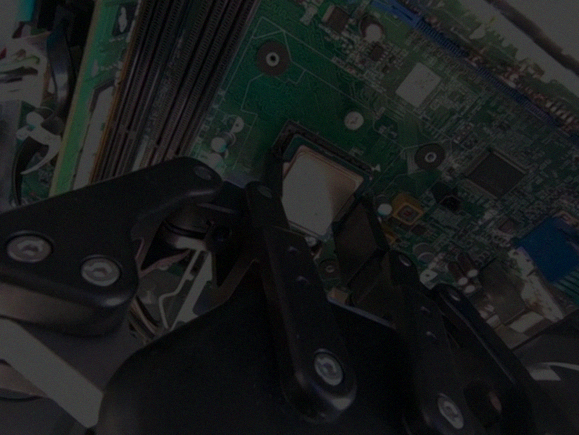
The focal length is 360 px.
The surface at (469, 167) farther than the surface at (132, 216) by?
Approximately 7.1 cm.
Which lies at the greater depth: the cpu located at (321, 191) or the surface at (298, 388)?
The cpu located at (321, 191) is further away.
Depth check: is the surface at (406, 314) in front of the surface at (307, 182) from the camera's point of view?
Yep
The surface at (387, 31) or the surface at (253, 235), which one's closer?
The nearer one is the surface at (253, 235).
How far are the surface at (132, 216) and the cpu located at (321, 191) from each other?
Straight line: 8.8 cm.
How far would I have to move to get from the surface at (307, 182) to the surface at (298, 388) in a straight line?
About 10.0 cm, straight-line.
